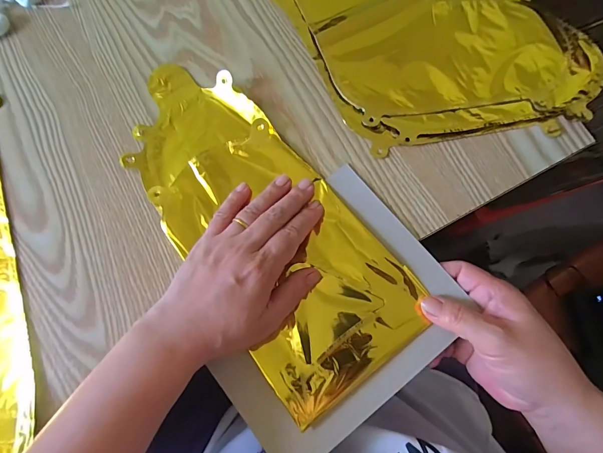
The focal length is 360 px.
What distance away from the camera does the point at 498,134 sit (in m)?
0.321

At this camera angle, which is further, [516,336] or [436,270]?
[436,270]

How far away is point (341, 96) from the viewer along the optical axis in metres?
0.332

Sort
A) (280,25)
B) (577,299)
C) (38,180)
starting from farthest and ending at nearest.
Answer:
(577,299) → (280,25) → (38,180)

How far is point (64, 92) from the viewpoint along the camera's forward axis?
0.342m

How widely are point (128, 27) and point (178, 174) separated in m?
0.169

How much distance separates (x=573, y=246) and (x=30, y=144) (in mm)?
1147

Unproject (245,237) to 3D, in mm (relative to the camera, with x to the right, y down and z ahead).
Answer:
(-42, 8, 268)

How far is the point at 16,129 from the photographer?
0.334 metres

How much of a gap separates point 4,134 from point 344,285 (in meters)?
0.340

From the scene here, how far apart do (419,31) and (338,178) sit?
0.165m

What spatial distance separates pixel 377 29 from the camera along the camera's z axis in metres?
0.344

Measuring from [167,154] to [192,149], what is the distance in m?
0.023

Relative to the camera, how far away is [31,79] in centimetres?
34.7

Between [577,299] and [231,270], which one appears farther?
[577,299]

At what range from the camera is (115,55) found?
35.0 centimetres

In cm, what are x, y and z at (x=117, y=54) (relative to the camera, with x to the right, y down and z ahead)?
(-17.8, -16.6, 35.0)

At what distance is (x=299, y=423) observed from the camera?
260 mm

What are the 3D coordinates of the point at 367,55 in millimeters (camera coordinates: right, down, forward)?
(62, -160, 338)

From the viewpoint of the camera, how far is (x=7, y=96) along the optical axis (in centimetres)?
34.2

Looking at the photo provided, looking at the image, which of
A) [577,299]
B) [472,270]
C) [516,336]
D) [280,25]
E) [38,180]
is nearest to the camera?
[516,336]

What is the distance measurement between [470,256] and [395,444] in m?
0.927

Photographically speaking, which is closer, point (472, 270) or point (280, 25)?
point (472, 270)
